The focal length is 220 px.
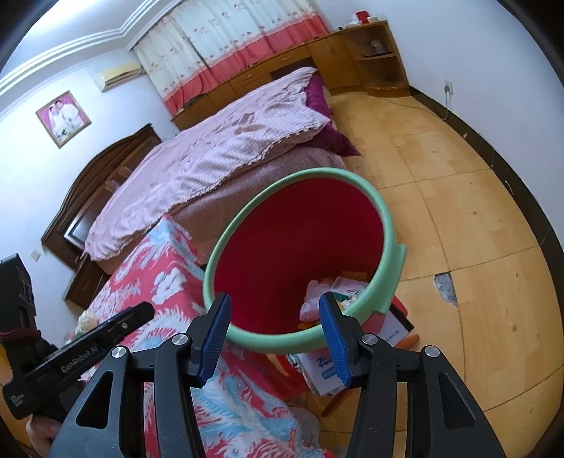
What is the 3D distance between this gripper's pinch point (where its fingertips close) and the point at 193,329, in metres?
0.060

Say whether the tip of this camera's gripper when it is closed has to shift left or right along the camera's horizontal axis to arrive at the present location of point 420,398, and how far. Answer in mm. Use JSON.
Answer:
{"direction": "right", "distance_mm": 47}

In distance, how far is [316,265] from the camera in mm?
431

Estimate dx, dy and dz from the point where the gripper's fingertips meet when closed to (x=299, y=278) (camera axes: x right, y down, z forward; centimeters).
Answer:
(4.3, 3.7, 30.3)

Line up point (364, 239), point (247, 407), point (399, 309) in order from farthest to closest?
point (399, 309), point (364, 239), point (247, 407)

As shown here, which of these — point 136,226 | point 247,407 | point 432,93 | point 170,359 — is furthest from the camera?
point 432,93

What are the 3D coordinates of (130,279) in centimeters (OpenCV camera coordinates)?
(-30.3, 7.9, 37.4)

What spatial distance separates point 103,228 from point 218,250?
5.379ft

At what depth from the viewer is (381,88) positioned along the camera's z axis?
155.1 centimetres

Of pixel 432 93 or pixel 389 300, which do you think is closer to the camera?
pixel 389 300

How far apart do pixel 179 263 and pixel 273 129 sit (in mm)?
451

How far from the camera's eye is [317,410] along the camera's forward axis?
1.658 ft

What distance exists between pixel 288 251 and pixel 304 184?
0.130 meters

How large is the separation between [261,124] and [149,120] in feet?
9.510

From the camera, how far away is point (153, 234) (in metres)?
0.448

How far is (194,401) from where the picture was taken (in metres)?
0.149

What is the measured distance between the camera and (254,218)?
0.344 meters

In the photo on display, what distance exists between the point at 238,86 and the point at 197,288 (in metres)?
2.957

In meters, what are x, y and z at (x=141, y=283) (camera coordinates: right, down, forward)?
(-0.245, 0.076, 0.335)

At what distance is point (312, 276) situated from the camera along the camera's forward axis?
1.457 feet

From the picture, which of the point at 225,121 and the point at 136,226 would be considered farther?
the point at 225,121

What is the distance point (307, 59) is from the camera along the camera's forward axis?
1.943 metres

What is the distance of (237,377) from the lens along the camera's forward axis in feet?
0.626

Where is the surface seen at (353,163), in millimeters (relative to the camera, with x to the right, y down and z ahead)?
(447, -458, 1172)

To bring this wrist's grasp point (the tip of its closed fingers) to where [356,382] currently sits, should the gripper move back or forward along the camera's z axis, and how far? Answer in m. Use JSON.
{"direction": "back", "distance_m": 0.069}

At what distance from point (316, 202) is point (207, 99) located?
3.099m

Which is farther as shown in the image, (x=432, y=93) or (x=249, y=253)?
(x=432, y=93)
